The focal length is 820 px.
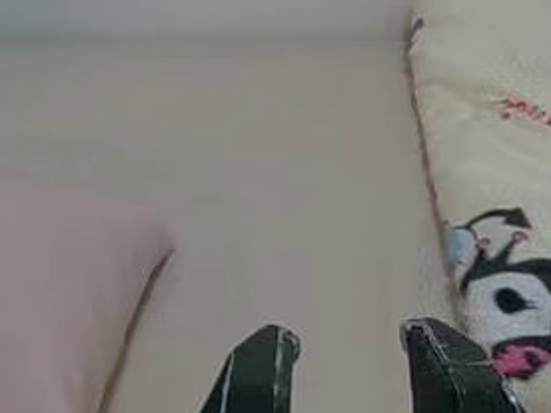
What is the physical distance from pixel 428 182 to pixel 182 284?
0.804 ft

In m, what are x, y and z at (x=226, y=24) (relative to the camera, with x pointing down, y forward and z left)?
(-0.203, 0.916, 0.054)

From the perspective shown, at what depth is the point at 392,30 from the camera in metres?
0.921

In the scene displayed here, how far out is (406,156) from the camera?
761 mm

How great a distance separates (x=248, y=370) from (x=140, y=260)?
50.2 centimetres

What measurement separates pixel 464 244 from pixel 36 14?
558 mm

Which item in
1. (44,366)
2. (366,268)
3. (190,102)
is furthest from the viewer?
(190,102)

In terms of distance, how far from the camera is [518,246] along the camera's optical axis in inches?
22.66

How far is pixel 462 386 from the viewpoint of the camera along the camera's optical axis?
87 millimetres

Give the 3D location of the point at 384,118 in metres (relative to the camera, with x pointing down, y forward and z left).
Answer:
(-0.087, 0.808, -0.108)

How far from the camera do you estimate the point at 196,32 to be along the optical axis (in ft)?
3.019

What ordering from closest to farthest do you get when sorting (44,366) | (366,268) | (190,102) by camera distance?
(44,366), (366,268), (190,102)

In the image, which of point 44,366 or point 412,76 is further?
point 412,76

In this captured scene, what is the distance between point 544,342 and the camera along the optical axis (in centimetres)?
50.8

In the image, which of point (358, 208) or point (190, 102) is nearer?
point (358, 208)

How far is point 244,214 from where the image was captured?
69.6 centimetres

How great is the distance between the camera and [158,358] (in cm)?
57.3

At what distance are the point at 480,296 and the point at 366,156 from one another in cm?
23.8

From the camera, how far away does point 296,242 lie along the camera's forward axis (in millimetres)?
668

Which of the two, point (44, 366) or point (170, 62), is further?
point (170, 62)

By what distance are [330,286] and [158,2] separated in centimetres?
43.0

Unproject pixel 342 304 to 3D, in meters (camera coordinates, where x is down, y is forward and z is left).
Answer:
(0.074, 0.614, -0.051)

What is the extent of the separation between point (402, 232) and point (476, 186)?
0.239ft
